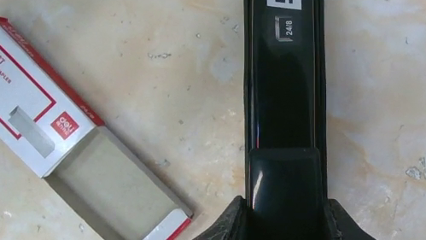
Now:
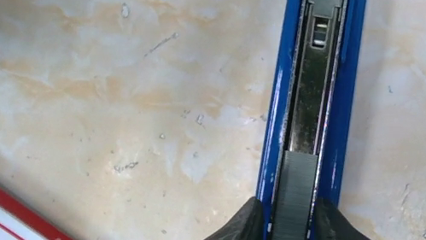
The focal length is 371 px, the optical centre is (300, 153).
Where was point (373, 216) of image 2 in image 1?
[368, 146]
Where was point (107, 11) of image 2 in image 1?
out of view
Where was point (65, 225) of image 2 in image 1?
[89, 97]
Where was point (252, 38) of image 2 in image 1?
out of view
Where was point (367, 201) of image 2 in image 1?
[366, 132]
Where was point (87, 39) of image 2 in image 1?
out of view
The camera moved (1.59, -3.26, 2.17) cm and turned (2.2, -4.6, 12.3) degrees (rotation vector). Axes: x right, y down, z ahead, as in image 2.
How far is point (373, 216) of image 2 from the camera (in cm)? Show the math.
In image 1: (368, 146)
Lens distortion: small
Corrected for the turn = (368, 146) rotated by (-2.2, 4.6, -12.3) degrees = (397, 142)
Shift in y = 142 - 216 = -74 px
Pixels from centre = 142 - 153 = -11 px
Depth = (focal length * move down - pixels from centre * move ahead) / shift = (371 * (-3.26) - (-11) * 2.17) / (-74) = (-1209.46 - (-23.87)) / (-74) = -1185.59 / (-74) = 16.0 cm
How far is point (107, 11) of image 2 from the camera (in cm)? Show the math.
In image 1: out of view, so can't triangulate
Depth by eye: about 16.2 cm
